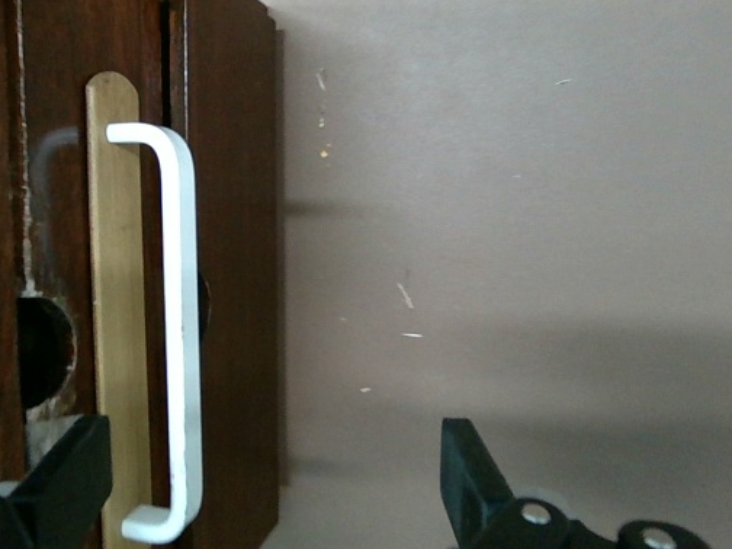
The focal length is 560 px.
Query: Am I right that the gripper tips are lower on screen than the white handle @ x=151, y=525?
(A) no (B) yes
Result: (A) no
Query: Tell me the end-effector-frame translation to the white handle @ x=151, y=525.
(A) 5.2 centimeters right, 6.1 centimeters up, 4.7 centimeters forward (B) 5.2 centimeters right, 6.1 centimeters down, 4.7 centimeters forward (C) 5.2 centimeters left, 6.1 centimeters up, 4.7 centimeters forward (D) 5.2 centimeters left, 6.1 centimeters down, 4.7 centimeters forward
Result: (D) 5.2 centimeters left, 6.1 centimeters down, 4.7 centimeters forward
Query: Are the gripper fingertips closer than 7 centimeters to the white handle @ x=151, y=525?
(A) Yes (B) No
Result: (B) No
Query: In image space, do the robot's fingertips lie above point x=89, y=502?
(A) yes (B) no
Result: (A) yes
